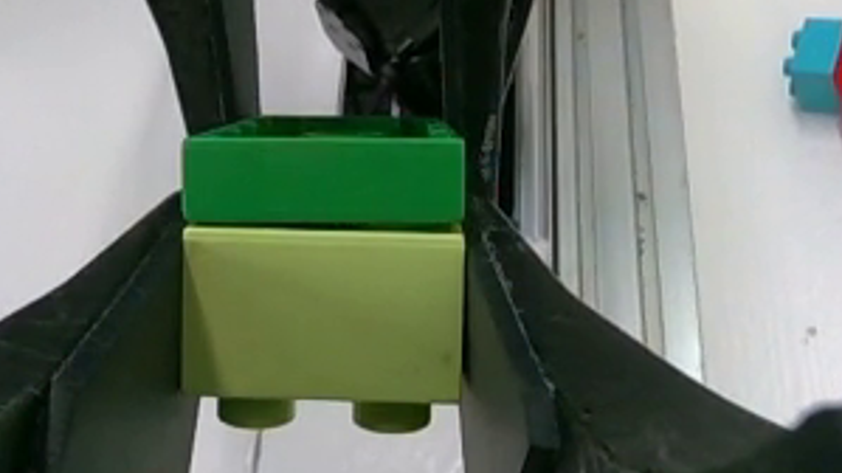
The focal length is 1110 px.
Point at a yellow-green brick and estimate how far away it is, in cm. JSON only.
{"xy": [297, 311], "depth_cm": 12.3}
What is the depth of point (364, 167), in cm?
12.5
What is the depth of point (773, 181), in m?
0.505
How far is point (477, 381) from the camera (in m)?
0.112
